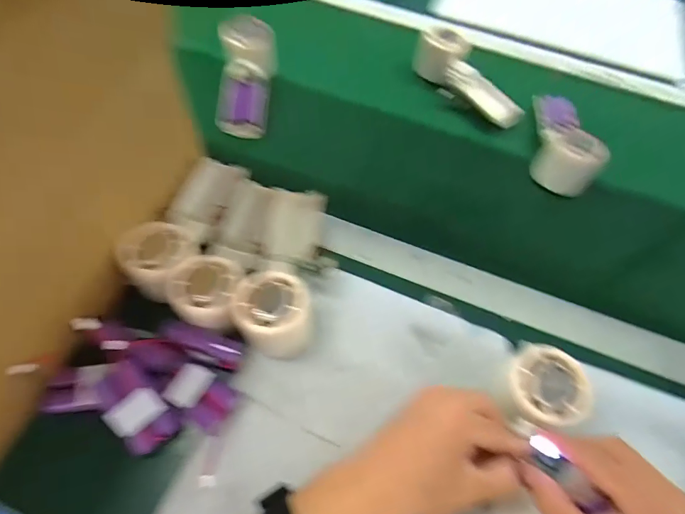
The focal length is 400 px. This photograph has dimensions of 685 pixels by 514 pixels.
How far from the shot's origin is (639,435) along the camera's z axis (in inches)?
13.48

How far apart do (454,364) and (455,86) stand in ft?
1.230

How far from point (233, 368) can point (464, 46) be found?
0.502m

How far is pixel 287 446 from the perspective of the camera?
0.312m

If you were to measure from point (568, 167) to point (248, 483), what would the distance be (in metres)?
0.445

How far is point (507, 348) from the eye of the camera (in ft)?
1.192

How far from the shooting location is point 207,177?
423 millimetres

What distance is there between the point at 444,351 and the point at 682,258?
479 mm

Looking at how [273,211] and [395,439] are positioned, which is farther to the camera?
[273,211]

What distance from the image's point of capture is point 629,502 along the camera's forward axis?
0.241 metres

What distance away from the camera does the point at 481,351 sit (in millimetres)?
360

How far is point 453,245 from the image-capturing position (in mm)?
621

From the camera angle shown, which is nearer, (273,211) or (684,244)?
(273,211)

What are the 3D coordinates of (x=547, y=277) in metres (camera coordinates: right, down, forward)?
(0.338, 0.035, 0.665)

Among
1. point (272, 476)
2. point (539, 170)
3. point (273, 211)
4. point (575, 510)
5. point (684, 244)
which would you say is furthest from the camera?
point (684, 244)

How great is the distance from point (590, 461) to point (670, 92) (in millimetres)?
647

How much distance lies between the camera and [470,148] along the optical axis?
542 mm

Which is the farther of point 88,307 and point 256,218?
point 256,218

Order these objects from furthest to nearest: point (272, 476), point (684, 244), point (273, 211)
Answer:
point (684, 244) → point (273, 211) → point (272, 476)

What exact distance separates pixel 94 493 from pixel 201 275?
0.242 m

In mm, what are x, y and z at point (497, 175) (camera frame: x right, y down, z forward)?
(204, -107, 530)

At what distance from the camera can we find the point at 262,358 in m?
0.345

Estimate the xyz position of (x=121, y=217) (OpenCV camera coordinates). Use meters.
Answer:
(-0.183, -0.032, 0.334)
